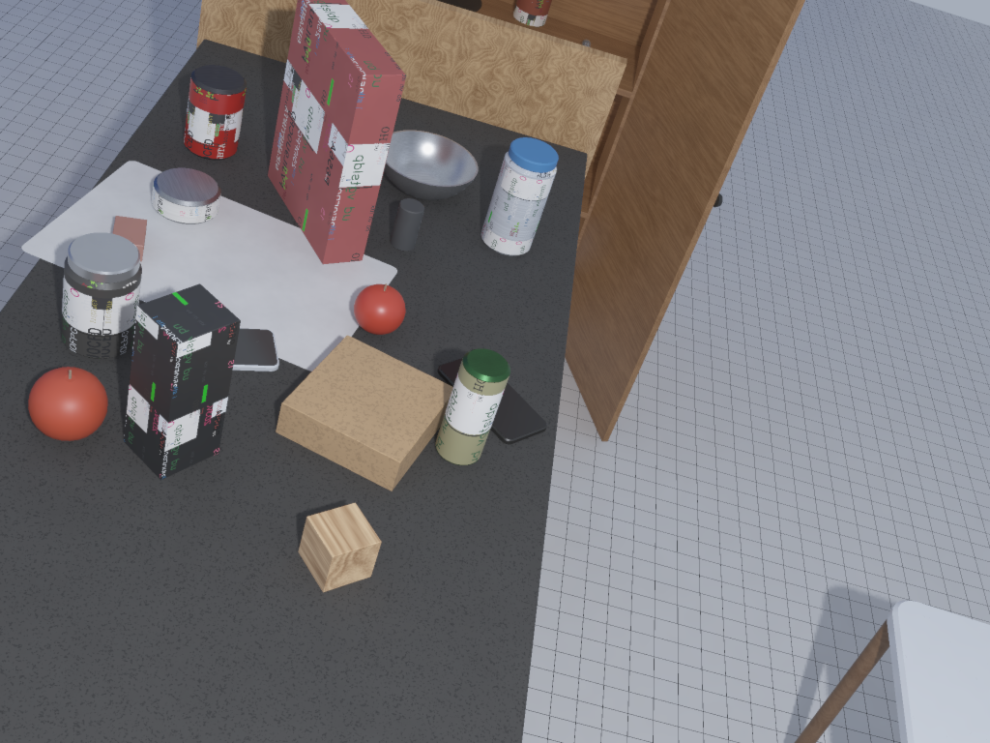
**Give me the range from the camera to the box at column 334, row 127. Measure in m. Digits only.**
1.48

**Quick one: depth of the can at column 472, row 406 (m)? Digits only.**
1.29

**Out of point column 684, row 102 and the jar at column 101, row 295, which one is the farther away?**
point column 684, row 102

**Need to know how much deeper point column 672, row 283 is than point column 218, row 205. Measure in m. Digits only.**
0.82

